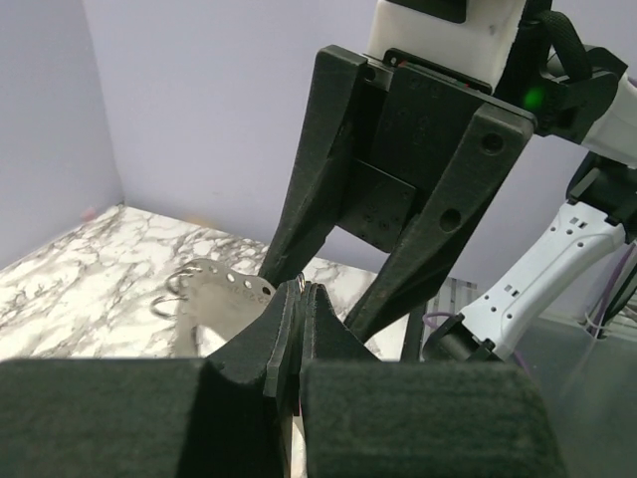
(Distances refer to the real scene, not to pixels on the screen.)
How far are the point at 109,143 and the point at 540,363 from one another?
95.7cm

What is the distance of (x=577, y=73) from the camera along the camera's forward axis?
220 mm

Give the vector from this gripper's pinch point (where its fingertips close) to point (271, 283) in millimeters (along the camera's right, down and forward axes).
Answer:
(-16, -1, 24)

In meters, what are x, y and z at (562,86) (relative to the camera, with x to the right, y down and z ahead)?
(0.137, -0.089, 0.219)

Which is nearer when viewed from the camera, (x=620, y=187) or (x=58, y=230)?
(x=620, y=187)

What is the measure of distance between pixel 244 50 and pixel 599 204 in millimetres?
592

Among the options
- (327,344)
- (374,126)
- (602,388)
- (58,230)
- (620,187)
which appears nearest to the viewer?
(327,344)

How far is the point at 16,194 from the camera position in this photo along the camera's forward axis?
0.69 meters

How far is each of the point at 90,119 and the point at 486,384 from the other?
0.95 meters

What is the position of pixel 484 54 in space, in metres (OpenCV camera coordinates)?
(0.061, -0.071, 0.146)

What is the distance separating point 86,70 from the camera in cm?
75.6

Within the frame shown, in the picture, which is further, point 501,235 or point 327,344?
point 501,235

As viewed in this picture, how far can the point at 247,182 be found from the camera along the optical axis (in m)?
0.82

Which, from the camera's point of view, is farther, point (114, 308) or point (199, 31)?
point (199, 31)

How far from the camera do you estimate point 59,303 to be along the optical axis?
2.092 ft

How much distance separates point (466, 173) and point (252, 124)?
0.66 m

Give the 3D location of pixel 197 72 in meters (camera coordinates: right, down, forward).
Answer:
(-0.233, -0.322, 0.727)

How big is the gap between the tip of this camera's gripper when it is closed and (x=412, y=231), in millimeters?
52

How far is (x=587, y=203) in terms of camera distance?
16.99 inches

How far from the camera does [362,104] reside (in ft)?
0.57

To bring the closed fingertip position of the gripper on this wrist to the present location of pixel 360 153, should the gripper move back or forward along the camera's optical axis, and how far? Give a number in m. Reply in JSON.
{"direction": "forward", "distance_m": 0.039}

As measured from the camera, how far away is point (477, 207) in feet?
0.49

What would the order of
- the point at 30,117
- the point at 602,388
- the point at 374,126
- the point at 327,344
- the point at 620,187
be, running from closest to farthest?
1. the point at 327,344
2. the point at 374,126
3. the point at 620,187
4. the point at 602,388
5. the point at 30,117

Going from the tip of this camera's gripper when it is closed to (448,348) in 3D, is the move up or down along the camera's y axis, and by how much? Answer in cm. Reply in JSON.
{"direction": "down", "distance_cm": 10.4}

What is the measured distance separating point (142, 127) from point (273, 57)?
1.122ft

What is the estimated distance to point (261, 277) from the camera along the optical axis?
17.4 cm

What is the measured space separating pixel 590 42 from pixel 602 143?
1.057ft
